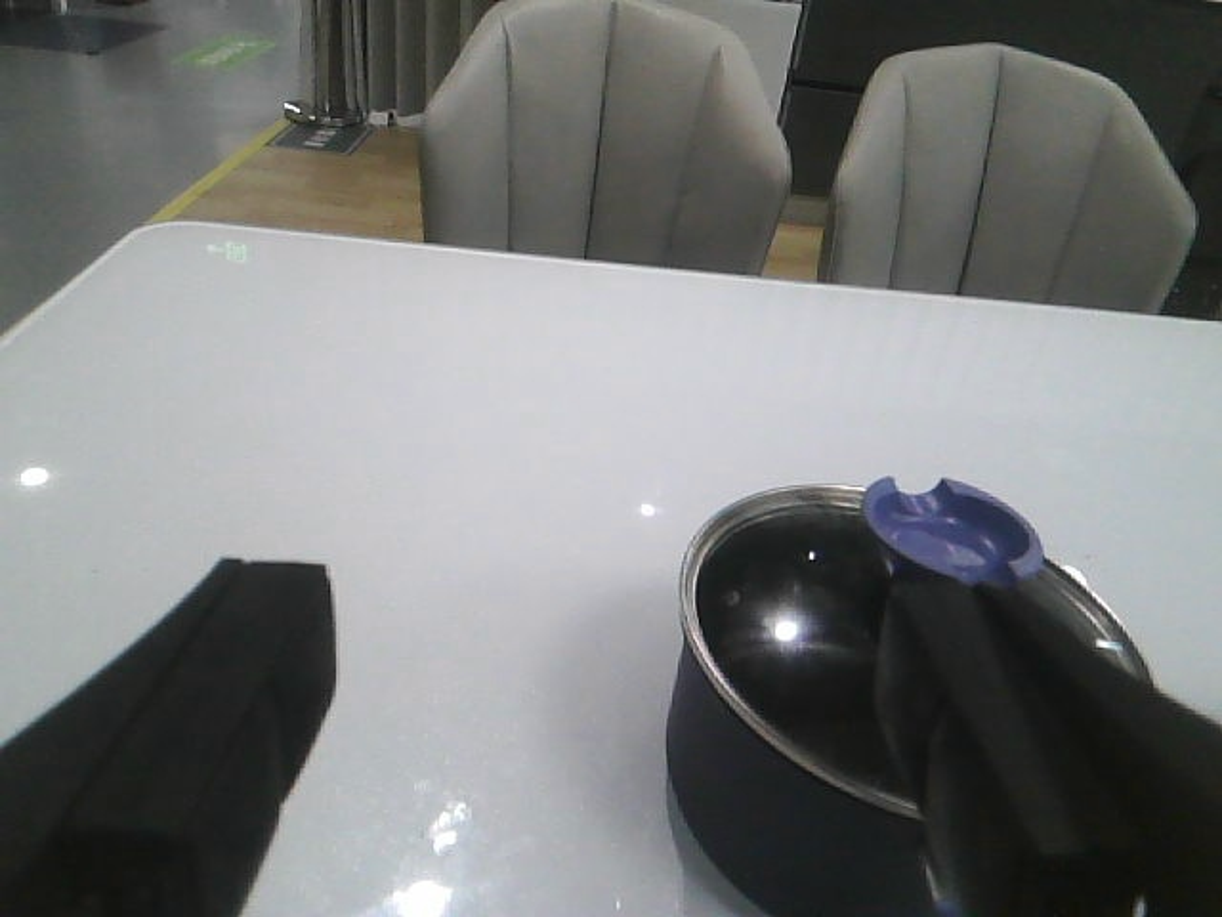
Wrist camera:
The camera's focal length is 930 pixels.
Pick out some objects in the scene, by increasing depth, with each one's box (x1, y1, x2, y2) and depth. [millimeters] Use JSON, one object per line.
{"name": "beige upholstered chair", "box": [422, 0, 790, 273], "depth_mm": 1286}
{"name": "beige upholstered chair", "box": [819, 44, 1195, 311], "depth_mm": 1294}

